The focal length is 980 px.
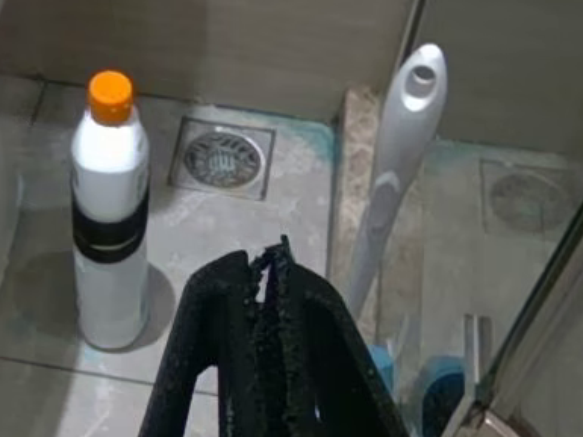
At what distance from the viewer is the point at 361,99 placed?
1.056 meters

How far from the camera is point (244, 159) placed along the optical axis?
1045 millimetres

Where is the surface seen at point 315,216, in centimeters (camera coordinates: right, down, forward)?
(2.0, 0.0, 101.2)

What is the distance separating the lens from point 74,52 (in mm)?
1053

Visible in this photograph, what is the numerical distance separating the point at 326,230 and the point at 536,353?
55.8 cm

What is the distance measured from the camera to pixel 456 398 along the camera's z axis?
1.819 feet

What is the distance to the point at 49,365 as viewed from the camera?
0.843 m

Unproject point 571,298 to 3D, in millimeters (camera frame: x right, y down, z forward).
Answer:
(114, 34, 424)

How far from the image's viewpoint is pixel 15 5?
1012mm

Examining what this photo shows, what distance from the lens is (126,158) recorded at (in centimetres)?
71.5

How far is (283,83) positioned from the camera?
3.477 ft

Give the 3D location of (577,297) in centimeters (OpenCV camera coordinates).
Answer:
(11.6, 3.4, 42.1)

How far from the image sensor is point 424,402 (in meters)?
0.597
